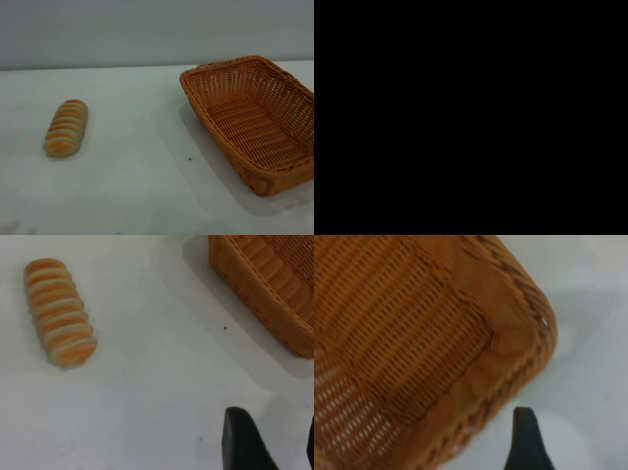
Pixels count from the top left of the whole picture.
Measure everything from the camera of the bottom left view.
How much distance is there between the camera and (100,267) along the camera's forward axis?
0.487 m

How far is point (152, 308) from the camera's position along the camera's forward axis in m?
0.488

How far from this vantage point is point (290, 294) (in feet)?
1.793

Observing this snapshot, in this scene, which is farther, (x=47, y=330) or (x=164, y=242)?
(x=164, y=242)

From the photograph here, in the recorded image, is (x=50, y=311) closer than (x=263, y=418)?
Yes

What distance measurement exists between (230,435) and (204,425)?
346mm

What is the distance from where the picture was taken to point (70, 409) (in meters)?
0.396

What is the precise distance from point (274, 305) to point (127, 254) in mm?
232

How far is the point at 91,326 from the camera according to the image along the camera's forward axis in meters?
0.417

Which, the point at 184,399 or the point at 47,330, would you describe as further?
the point at 184,399

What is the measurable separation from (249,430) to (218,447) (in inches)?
13.75

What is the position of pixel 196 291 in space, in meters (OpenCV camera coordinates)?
(0.063, -0.098, 0.524)

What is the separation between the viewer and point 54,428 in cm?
38.3

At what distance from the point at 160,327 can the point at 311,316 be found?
258mm

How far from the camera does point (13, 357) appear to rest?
40.0cm

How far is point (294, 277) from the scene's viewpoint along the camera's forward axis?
56.1 cm

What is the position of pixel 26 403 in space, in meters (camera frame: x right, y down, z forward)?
(-0.153, 0.060, 0.384)
